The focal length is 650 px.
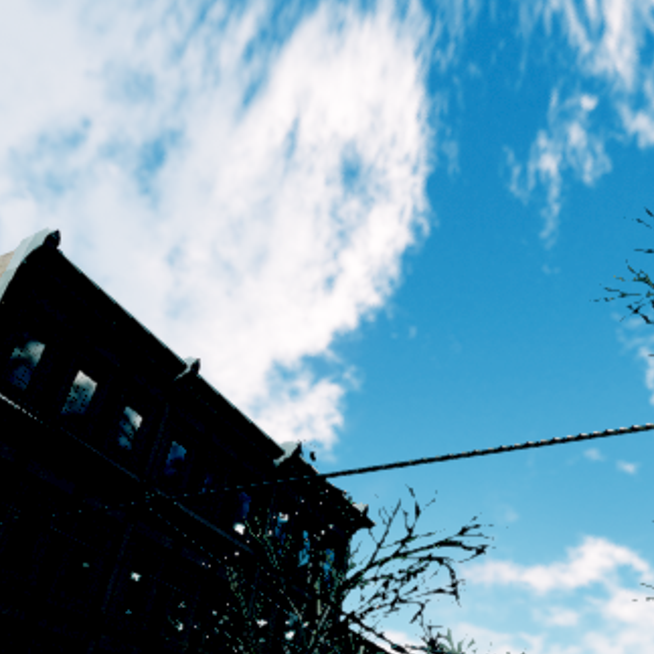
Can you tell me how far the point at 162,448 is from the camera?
59.8 ft

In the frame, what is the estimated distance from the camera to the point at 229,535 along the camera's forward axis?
751 inches

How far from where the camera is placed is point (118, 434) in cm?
1704

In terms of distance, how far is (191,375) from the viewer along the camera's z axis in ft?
62.3

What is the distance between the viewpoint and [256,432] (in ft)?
68.7
